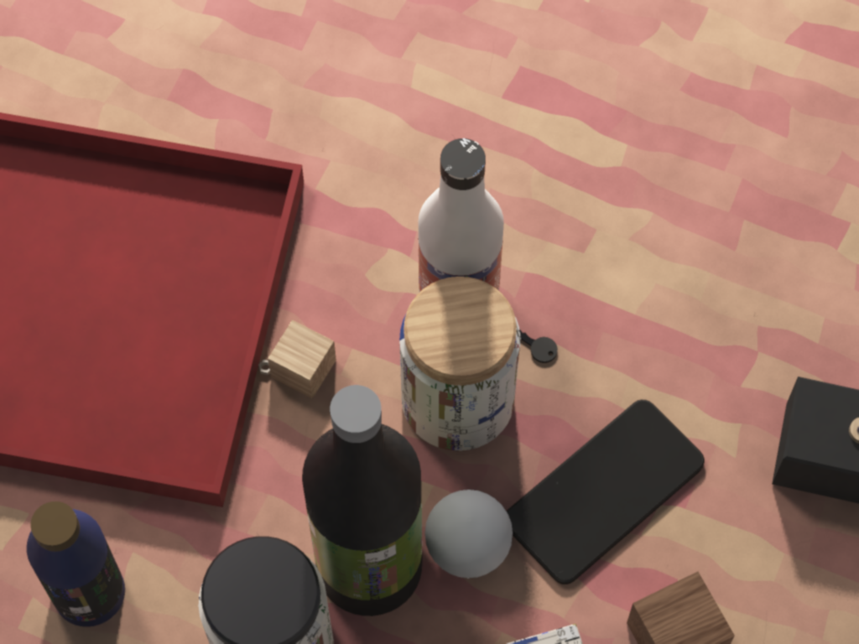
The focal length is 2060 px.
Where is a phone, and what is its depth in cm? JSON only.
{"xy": [604, 490], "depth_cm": 149.6}
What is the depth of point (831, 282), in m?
1.57
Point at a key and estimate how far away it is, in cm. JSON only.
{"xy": [540, 347], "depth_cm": 154.8}
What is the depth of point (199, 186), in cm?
160.5
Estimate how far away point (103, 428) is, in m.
1.52
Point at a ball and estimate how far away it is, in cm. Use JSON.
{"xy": [468, 533], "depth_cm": 142.8}
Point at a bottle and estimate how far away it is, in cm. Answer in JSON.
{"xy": [460, 220], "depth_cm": 140.1}
